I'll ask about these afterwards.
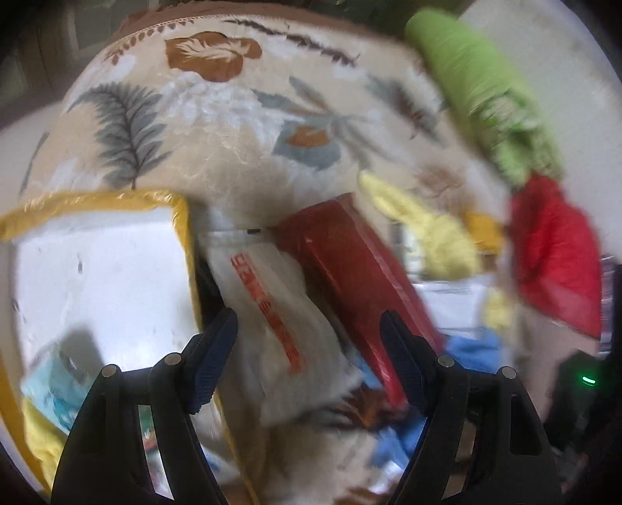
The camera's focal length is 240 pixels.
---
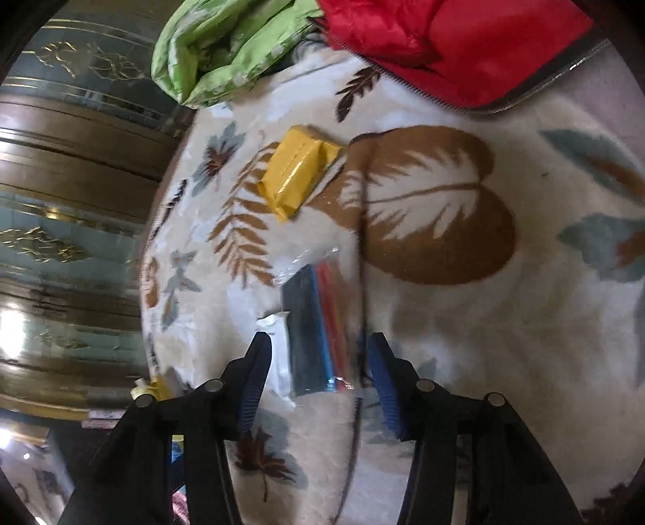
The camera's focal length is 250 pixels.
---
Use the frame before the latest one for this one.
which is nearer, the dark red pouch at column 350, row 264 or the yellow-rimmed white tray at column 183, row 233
yellow-rimmed white tray

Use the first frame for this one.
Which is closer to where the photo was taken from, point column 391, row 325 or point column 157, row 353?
point column 391, row 325

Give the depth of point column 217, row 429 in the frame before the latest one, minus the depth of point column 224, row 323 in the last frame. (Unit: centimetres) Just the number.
-12.6

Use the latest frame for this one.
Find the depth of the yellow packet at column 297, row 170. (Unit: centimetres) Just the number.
17.7

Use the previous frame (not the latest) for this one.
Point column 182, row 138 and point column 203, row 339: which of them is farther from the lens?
point column 182, row 138

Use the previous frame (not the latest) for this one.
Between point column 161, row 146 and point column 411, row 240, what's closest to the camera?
point column 161, row 146

